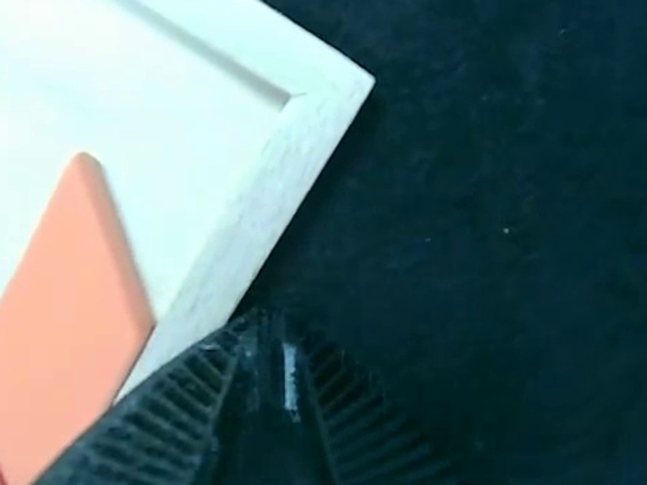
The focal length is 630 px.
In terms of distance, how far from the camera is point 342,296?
11.8cm

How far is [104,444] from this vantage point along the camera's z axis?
0.091 meters

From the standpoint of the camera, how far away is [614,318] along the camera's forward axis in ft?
0.400

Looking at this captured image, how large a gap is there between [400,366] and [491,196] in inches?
1.46

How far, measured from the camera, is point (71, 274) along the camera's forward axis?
0.369 feet

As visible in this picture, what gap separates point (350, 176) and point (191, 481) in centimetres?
5.7

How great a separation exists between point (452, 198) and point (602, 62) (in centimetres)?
3.3

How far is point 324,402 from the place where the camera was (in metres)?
0.101

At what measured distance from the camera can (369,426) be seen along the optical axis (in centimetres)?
9.7

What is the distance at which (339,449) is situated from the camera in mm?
93

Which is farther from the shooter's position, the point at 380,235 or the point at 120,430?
the point at 380,235

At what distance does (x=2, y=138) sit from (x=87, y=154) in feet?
0.048

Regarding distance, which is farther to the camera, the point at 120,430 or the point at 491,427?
the point at 491,427

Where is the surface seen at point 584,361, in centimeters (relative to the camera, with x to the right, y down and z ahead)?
(5.1, 2.3, 12.4)

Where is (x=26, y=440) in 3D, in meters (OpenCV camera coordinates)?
(-0.057, 0.038, 0.121)

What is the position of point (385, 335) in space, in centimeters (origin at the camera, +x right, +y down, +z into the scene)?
(1.2, 1.8, 12.1)

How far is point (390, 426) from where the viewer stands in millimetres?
97

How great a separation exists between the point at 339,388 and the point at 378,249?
0.027m

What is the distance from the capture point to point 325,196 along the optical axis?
0.113 meters
